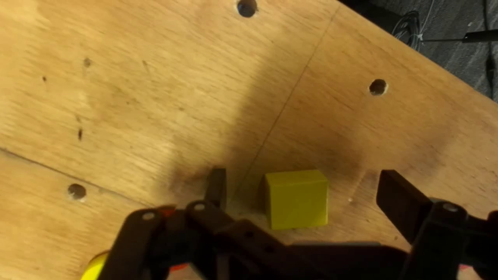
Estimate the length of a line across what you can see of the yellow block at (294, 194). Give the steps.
Real span ≈ 3.0 cm
Opposite edges: (292, 171), (297, 228)
Span in pixels = sqrt((297 - 292)^2 + (228 - 171)^2) = 57 px
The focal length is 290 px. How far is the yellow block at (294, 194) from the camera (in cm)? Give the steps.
Distance from the camera = focal length * real span / span in pixels = 290 * 3.0 / 57 = 15.3 cm
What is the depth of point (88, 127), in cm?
13.9
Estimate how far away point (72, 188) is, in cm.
14.8
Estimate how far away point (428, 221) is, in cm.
10.0
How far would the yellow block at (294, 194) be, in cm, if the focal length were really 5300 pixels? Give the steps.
Distance from the camera = focal length * real span / span in pixels = 5300 * 3.0 / 57 = 278.9 cm
